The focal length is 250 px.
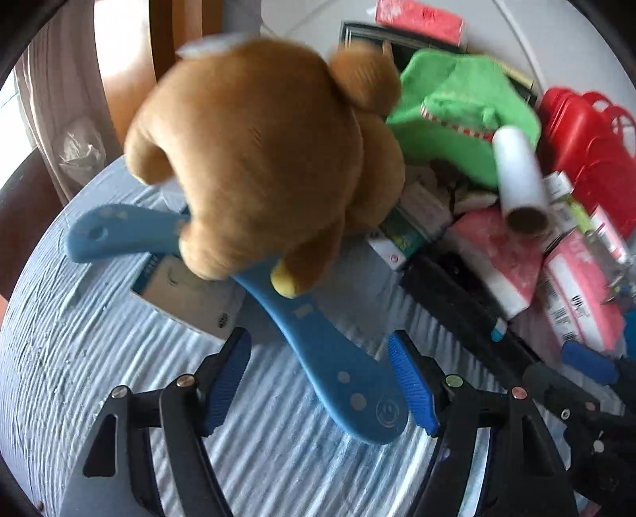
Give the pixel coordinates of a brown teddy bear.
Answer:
(262,158)

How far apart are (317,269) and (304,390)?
76 mm

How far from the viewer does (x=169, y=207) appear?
0.670 ft

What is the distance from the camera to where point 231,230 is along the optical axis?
79 mm

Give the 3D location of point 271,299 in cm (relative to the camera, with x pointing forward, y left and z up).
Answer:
(13.3, 2.5, -1.7)

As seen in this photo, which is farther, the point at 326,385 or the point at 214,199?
the point at 326,385

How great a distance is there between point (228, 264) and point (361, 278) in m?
0.116

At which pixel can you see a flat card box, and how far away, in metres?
(186, 294), 0.132 metres

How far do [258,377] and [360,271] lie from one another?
10.8cm

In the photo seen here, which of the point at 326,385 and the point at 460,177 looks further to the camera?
the point at 460,177

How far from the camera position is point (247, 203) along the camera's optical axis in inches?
2.93

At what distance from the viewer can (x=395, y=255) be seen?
0.163 metres

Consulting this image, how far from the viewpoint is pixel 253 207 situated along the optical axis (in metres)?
0.076

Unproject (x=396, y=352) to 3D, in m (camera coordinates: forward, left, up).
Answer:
(0.107, -0.038, -0.040)

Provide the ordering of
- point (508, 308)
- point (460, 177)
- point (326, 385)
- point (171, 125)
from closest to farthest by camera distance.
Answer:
point (171, 125), point (326, 385), point (508, 308), point (460, 177)

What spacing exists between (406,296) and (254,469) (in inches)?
6.33

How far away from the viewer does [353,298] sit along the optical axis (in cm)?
17.4

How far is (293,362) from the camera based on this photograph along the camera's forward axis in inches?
5.74

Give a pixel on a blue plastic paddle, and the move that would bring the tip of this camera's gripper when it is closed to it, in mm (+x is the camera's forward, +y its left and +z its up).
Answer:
(334,358), offset (-2, -9, -14)

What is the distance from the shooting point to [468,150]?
17.3 centimetres
